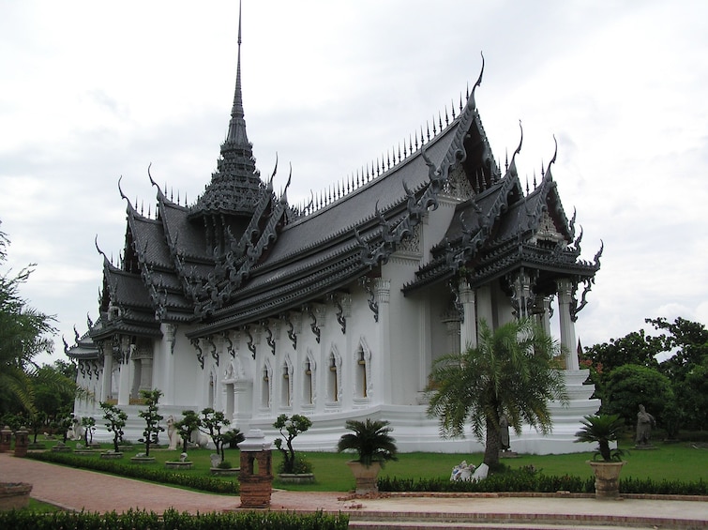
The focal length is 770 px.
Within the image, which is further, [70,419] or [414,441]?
[70,419]

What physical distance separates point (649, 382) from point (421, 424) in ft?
21.3

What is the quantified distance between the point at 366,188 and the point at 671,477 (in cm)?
1676

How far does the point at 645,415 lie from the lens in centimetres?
1678

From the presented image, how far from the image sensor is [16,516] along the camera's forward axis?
8156 mm

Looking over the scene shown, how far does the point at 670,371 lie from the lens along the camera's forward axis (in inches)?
1048

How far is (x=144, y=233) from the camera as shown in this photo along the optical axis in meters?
32.6

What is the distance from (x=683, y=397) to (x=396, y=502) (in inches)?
492

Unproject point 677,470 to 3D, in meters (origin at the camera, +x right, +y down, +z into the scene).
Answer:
(5.15, 3.27, 12.28)

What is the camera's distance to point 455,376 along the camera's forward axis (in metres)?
12.0

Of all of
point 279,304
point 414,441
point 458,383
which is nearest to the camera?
point 458,383

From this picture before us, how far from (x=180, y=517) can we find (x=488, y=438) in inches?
220

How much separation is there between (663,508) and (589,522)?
1275 mm

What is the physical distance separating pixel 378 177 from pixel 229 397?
9.09 meters

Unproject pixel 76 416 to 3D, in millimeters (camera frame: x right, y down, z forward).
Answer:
(-12610, 6859, 35031)

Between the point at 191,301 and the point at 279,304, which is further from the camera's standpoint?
the point at 191,301

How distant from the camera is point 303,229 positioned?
29.1 metres

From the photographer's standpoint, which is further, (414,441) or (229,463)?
(414,441)

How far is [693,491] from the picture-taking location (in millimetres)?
9539

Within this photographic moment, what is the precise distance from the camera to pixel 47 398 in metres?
39.8

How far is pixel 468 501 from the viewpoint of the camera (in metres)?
9.85

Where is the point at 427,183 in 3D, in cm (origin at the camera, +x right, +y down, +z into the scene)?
(201, -224, 2117)

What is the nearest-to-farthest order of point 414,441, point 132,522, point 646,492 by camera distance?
point 132,522 < point 646,492 < point 414,441
